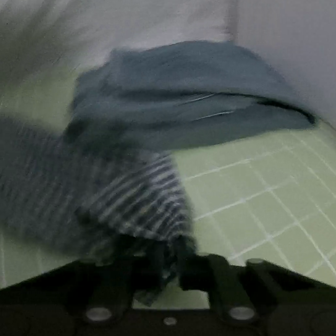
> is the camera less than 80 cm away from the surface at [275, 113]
Yes
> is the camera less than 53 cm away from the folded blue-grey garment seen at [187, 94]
Yes
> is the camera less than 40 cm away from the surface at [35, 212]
Yes
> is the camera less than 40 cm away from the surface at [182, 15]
No
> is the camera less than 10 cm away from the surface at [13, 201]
No
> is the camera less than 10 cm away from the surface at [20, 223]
No
